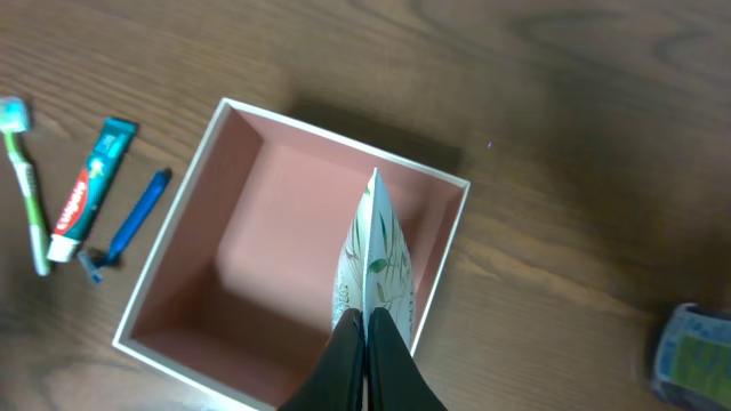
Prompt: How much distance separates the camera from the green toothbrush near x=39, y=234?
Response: Close to 35.2 centimeters.

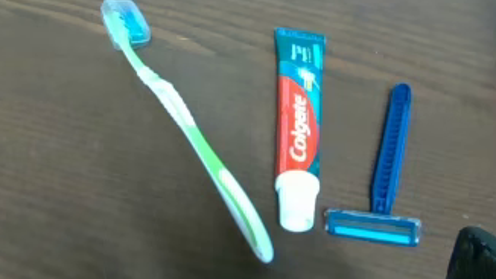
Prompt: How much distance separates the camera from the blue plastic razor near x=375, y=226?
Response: Close to 24.2 centimeters.

